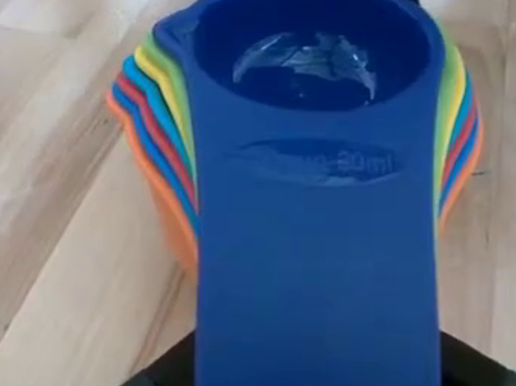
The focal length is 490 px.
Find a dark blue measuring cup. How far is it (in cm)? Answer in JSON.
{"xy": [302, 260], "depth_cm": 7.4}
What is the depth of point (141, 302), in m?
0.15
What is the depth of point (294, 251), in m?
0.07
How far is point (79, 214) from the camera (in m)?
0.17
